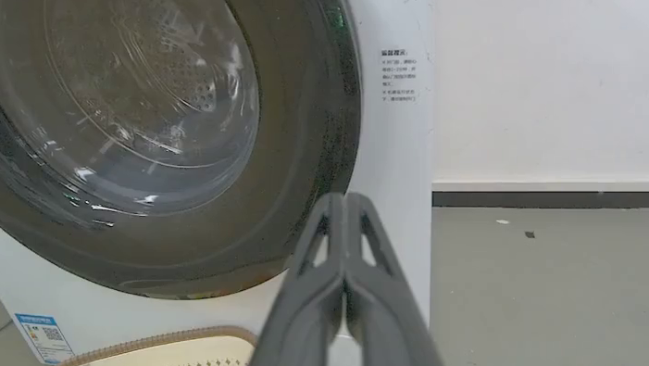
> Given 40 centimeters, is the spot at x=461, y=44 nearer the camera than that? Yes or no?
No
> depth from camera for the spot at x=378, y=143
(Unit: cm)
43.4 centimeters
> Say whether the spot at x=574, y=6 sits closer to the lens than the spot at x=395, y=189 does. Yes or no?
No
> I'd like to know which is nearer the camera: the spot at x=205, y=75 or the spot at x=478, y=107.
The spot at x=205, y=75
> How far does the camera sit from the spot at x=216, y=57, in cm?
46.1 centimeters
> Measure the straight-line distance from the spot at x=478, y=107 to the spot at x=574, y=6. (Unit: cm)
24.5 centimeters
